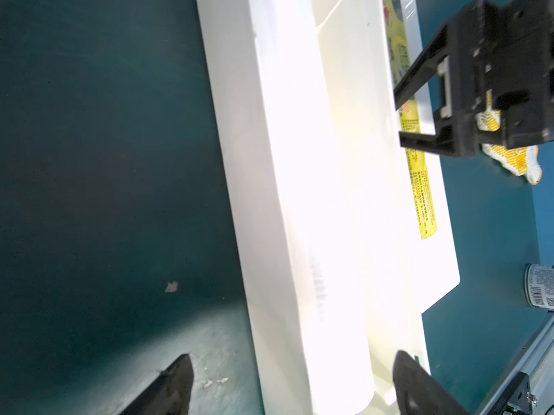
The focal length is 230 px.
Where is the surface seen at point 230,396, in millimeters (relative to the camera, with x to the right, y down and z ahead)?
(-29, 111, 143)

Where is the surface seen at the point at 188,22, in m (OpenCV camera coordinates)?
(-0.053, -0.104, 0.150)

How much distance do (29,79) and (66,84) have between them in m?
0.012

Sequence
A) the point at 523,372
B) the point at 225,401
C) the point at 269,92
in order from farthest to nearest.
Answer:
the point at 523,372, the point at 225,401, the point at 269,92

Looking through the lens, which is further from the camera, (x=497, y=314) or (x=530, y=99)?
(x=497, y=314)

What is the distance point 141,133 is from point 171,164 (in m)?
0.020

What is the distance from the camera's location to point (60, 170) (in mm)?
118

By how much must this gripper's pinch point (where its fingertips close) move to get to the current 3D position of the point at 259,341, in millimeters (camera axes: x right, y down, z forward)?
(-17, 24, 51)

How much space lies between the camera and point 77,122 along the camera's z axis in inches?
4.82

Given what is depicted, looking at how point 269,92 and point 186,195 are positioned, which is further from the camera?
point 186,195

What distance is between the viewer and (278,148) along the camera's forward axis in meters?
0.099

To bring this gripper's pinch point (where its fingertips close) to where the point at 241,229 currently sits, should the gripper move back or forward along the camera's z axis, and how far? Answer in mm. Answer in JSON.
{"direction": "forward", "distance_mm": 51}

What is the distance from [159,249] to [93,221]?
3.2cm

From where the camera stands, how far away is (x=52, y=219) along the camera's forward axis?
11.5cm

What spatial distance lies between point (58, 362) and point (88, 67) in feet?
0.437

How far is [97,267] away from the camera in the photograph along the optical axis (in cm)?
12.0

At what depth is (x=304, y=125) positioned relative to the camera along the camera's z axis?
10.4 cm

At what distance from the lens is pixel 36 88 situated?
0.117 m

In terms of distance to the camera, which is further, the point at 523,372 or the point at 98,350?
the point at 523,372

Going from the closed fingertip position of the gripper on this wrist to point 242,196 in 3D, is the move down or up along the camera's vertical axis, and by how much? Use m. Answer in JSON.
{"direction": "up", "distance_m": 0.060}

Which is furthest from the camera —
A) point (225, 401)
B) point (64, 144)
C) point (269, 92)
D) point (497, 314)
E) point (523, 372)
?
point (523, 372)

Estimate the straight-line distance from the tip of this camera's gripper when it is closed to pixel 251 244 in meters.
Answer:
0.058

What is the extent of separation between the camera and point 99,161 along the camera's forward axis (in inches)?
4.91

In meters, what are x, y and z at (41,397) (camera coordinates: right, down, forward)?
(-0.105, 0.080, 0.107)

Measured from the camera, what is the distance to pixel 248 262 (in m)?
0.143

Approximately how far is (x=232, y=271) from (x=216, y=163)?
0.065m
